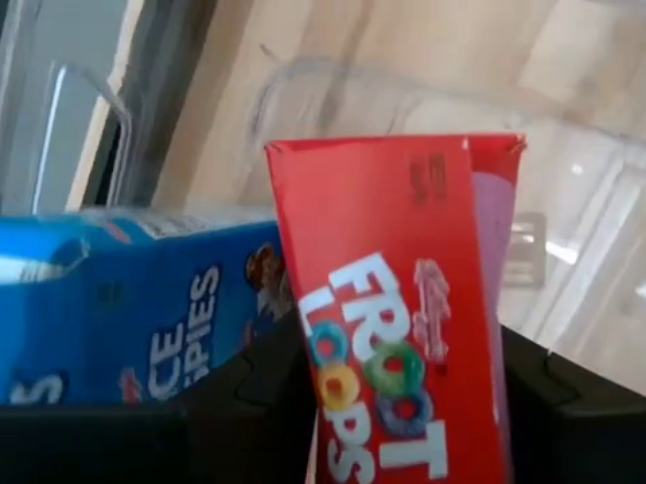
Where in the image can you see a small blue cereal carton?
[97, 309]

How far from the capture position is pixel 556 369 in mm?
66

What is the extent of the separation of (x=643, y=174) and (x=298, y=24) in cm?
15.2

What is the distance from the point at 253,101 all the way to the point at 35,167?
114 mm

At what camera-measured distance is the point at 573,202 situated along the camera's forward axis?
171mm

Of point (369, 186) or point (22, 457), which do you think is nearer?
point (22, 457)

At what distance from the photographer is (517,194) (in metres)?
0.175

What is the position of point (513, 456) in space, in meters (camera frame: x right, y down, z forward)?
(0.030, 0.034, 0.067)

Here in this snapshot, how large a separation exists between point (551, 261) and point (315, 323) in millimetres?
147

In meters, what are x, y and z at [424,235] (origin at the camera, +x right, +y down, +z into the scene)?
(0.014, -0.001, 0.061)

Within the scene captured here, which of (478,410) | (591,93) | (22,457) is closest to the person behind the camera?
(22,457)

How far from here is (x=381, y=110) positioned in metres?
0.181

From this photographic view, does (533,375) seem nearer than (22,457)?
No

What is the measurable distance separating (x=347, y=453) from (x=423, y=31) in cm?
16.4

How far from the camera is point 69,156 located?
0.208 m

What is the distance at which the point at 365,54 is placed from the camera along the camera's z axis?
0.589 feet

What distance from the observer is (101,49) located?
196 mm

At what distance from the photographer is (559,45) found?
0.541 ft
